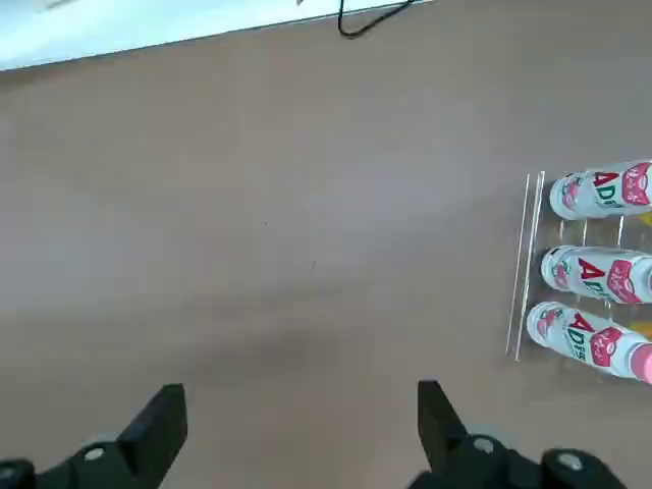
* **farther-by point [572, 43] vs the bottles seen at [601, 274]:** 11 cm.
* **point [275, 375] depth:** 62 cm.
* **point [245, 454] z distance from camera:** 63 cm.
